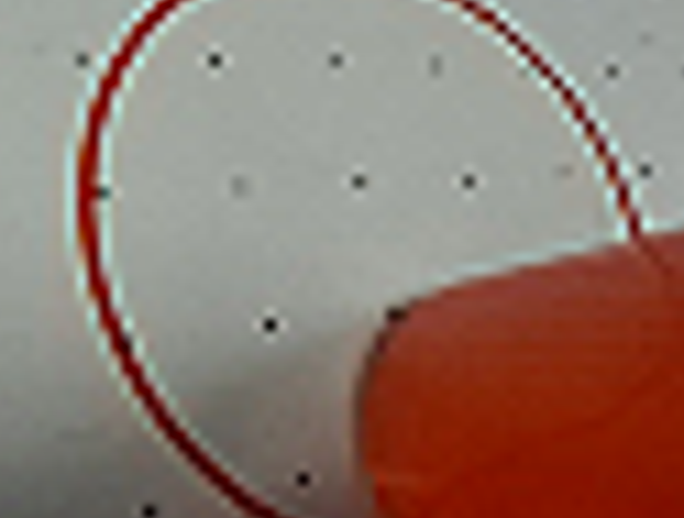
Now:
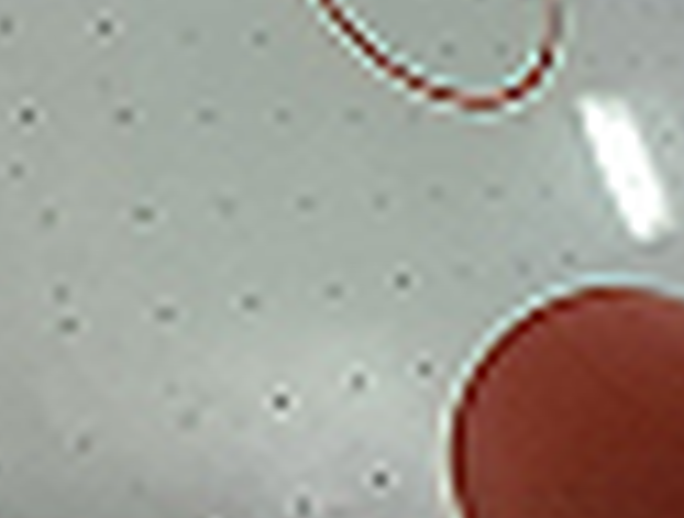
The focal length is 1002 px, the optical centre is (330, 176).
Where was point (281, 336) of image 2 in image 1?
out of view
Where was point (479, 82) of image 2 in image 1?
hidden
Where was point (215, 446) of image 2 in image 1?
out of view
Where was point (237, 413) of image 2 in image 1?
out of view
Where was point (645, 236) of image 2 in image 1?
out of view
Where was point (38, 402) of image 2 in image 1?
out of view
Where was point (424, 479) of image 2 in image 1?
out of view
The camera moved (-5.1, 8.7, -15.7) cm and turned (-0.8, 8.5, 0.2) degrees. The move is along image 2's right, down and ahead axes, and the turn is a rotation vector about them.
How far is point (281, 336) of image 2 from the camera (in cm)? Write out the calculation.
Same point in image 1: out of view, so can't triangulate
Depth ≈ 26.0 cm
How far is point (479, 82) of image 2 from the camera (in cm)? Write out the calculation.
Same point in image 1: hidden, so can't triangulate
Depth ≈ 34.5 cm
